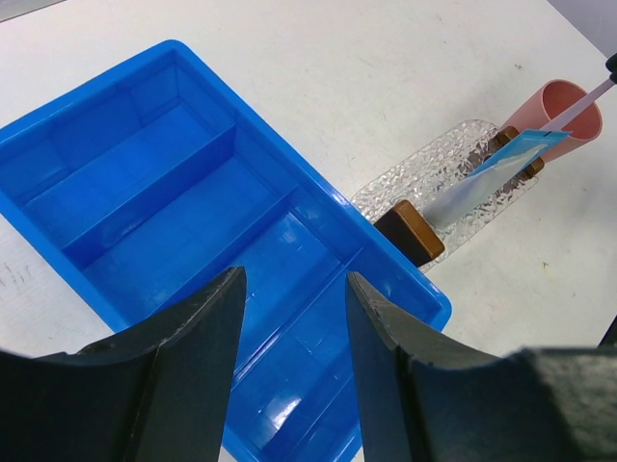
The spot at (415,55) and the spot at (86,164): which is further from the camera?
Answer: The spot at (415,55), it's more distant.
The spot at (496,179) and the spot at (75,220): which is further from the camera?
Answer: The spot at (75,220), it's more distant.
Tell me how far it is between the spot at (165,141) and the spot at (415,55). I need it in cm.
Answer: I'd say 36.5 centimeters.
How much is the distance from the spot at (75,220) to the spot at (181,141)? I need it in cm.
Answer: I'd say 12.9 centimeters.
